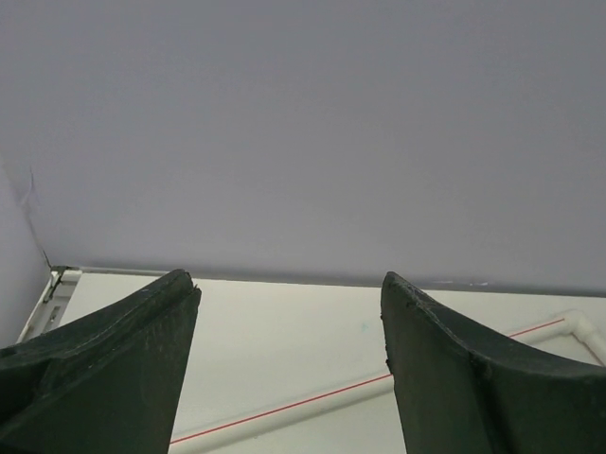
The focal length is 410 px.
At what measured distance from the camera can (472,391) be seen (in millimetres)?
65

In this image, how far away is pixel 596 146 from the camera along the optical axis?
516mm

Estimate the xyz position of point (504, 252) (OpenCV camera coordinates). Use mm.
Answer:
(319, 40, 650)

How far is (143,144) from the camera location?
19.47 inches

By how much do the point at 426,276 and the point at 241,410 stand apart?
36.6 centimetres

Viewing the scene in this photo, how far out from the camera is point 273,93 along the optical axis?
455 mm

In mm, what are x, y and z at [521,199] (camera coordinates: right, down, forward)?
(305, -39, 574)

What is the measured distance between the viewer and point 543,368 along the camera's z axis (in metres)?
0.07

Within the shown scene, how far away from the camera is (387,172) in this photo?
1.756 ft

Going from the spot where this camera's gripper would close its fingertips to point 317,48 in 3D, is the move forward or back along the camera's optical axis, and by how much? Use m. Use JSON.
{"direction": "forward", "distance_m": 0.273}

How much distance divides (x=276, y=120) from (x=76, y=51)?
217 millimetres

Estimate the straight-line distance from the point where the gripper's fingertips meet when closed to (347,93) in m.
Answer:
0.35

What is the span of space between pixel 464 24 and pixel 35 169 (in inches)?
20.80

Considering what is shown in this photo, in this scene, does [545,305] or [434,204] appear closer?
[434,204]

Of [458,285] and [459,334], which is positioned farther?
[458,285]

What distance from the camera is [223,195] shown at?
555 mm

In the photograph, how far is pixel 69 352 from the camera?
75 millimetres

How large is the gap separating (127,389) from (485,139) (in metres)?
0.51

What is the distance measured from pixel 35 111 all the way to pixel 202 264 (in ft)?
1.00

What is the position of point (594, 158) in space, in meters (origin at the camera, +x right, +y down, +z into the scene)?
(0.377, -0.089, 0.530)

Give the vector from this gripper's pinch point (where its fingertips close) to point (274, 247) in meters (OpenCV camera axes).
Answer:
(-0.038, 0.013, 0.479)

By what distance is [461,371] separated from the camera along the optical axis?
0.232 ft

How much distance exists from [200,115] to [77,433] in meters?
0.44

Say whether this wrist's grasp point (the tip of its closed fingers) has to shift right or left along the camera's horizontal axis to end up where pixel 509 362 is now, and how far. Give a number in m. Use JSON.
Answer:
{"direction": "right", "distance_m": 0.041}

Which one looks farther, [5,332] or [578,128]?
[5,332]

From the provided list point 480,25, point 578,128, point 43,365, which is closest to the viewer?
point 43,365

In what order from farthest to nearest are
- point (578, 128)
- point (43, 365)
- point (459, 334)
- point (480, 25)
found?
point (578, 128)
point (480, 25)
point (459, 334)
point (43, 365)
